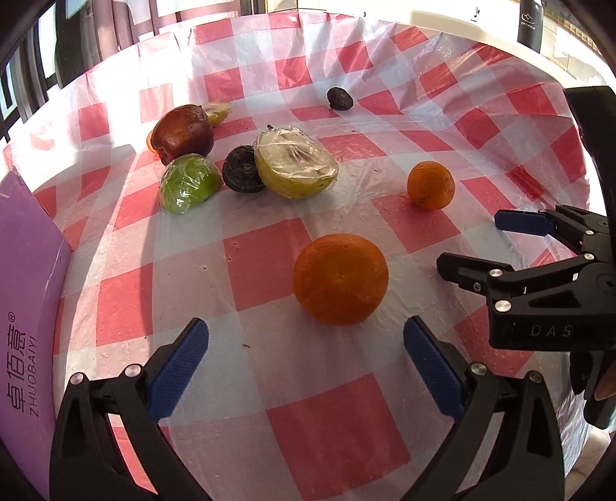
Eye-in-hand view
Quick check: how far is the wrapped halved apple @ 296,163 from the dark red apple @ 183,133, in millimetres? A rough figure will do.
115 millimetres

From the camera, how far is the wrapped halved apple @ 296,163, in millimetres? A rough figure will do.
154 millimetres

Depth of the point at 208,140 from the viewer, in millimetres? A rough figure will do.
195 millimetres

